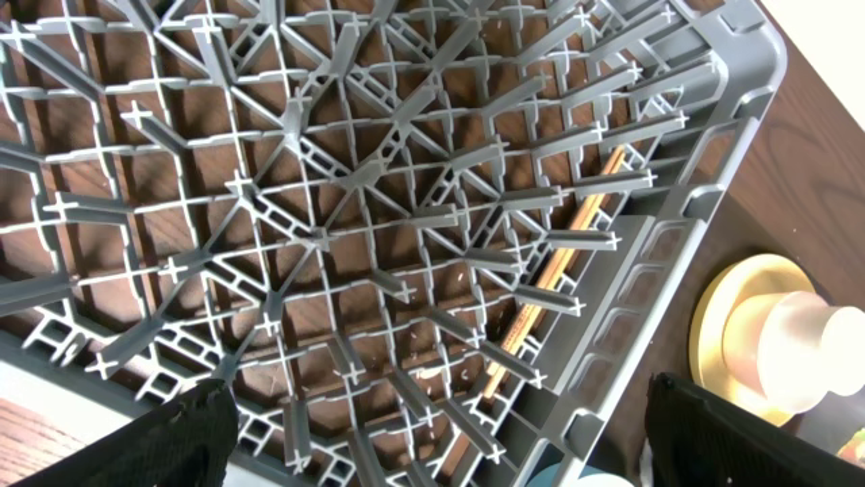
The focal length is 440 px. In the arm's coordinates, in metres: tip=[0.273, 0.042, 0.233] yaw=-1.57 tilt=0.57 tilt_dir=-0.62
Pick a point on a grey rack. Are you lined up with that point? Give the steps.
Grey rack: at (406, 202)
Spot straight below the gripper: (319, 288)
Gap right in the image ≈ 0.062 m
Gap up in the image ≈ 0.063 m
Image right, in the arm's axes = (cos(yaw), sin(yaw)) = (cos(-1.57), sin(-1.57)) = (0.001, -1.000)
Image up, in the arm's axes = (-sin(yaw), cos(yaw)) = (1.000, 0.001)
Move = gap right × image right + gap up × image up = 0.062 × (0.001, -1.000) + 0.063 × (1.000, 0.001) = (0.063, -0.062) m
Goal = tip + move = (0.273, 0.042) + (0.063, -0.062) = (0.336, -0.020) m
Length of the move = √(0.063² + (-0.062)²) = 0.088 m
Lined up (within 0.02 m)? 0.088 ≥ 0.02, so no
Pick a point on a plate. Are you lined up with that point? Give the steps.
Plate: at (710, 340)
Spot straight below the gripper: (319, 288)
Gap right in the image ≈ 0.366 m
Gap up in the image ≈ -0.057 m
Image right, in the arm's axes = (cos(yaw), sin(yaw)) = (cos(-1.57), sin(-1.57)) = (0.001, -1.000)
Image up, in the arm's axes = (-sin(yaw), cos(yaw)) = (1.000, 0.001)
Move = gap right × image right + gap up × image up = 0.366 × (0.001, -1.000) + (-0.057) × (1.000, 0.001) = (-0.057, -0.366) m
Goal = tip + move = (0.273, 0.042) + (-0.057, -0.366) = (0.216, -0.324) m
Length of the move = √((-0.057)² + (-0.366)²) = 0.370 m
Lined up (within 0.02 m)? 0.370 ≥ 0.02, so no
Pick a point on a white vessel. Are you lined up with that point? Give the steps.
White vessel: at (811, 359)
Spot straight below the gripper: (319, 288)
Gap right in the image ≈ 0.401 m
Gap up in the image ≈ -0.062 m
Image right, in the arm's axes = (cos(yaw), sin(yaw)) = (cos(-1.57), sin(-1.57)) = (0.001, -1.000)
Image up, in the arm's axes = (-sin(yaw), cos(yaw)) = (1.000, 0.001)
Move = gap right × image right + gap up × image up = 0.401 × (0.001, -1.000) + (-0.062) × (1.000, 0.001) = (-0.062, -0.401) m
Goal = tip + move = (0.273, 0.042) + (-0.062, -0.401) = (0.211, -0.359) m
Length of the move = √((-0.062)² + (-0.401)²) = 0.406 m
Lined up (within 0.02 m)? 0.406 ≥ 0.02, so no
